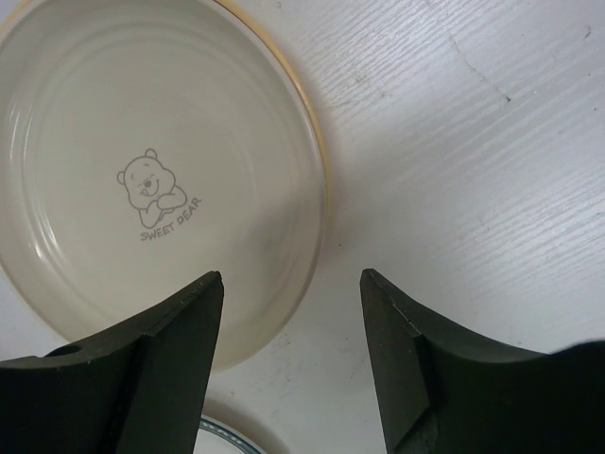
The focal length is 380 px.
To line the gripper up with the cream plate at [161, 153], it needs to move 0.069 m to the left.
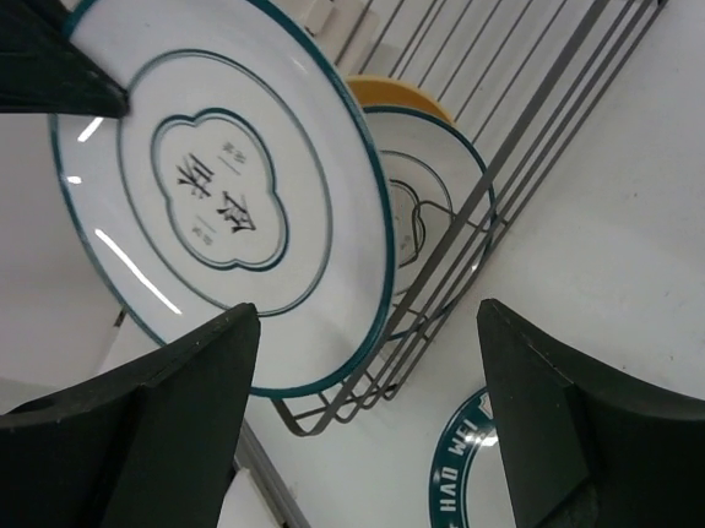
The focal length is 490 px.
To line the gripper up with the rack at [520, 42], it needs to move 0.120 m to the right.
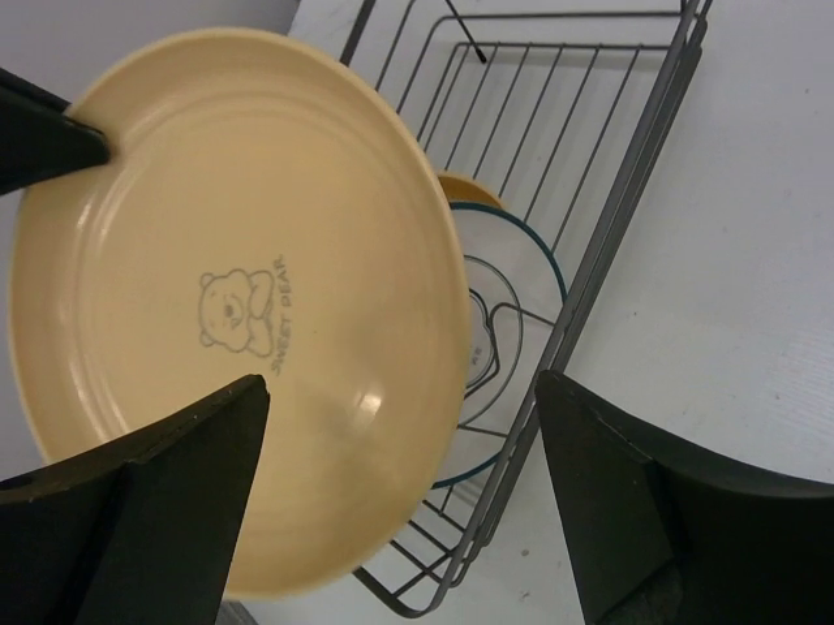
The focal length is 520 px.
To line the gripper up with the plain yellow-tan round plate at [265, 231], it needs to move 0.053 m to the left.
